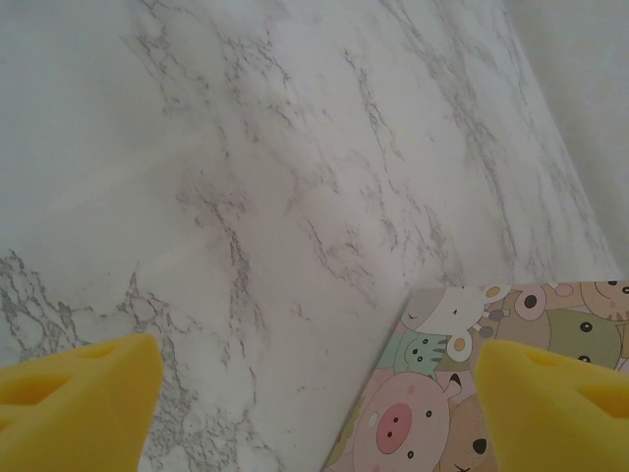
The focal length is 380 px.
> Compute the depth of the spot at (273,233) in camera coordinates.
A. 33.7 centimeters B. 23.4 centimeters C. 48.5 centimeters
B
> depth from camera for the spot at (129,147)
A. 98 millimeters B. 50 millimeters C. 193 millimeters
C
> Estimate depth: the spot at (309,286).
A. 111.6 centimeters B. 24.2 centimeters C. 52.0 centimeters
B
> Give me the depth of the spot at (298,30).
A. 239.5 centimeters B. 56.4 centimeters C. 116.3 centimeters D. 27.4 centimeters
D
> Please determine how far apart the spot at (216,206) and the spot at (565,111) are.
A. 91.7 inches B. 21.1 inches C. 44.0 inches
B
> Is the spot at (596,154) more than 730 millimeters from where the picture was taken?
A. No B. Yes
A
